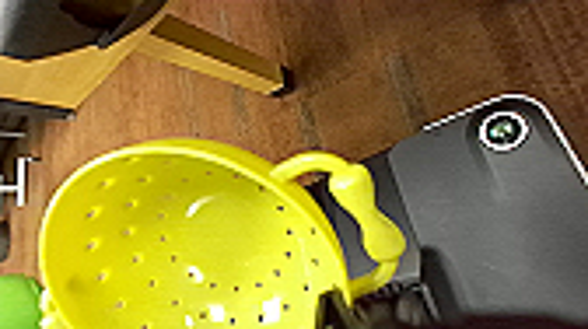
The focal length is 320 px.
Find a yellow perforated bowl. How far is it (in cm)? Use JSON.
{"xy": [176, 246], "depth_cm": 17.0}
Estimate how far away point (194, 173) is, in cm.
15.9
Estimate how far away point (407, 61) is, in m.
0.82
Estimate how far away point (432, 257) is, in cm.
47.8
